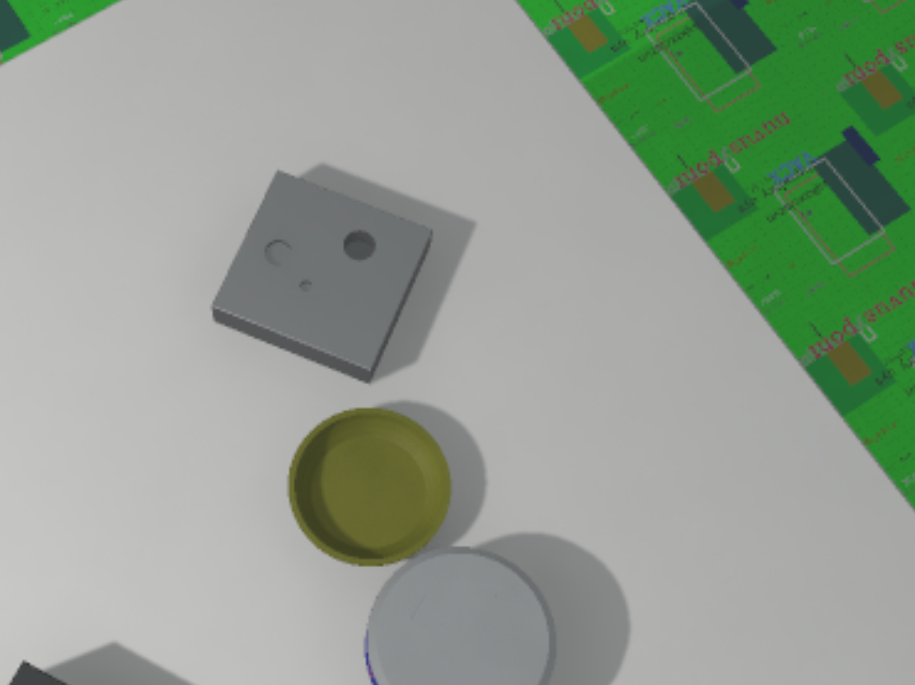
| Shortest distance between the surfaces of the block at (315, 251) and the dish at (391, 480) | 0.7 in |
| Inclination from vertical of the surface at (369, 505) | 90° |
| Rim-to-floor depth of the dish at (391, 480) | 0.5 in |
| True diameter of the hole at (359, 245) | 0.6 in |
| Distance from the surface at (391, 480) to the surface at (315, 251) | 4.7 in |
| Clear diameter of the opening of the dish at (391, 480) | 2.8 in |
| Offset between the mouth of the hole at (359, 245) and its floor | 0.5 in |
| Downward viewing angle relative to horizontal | 69° |
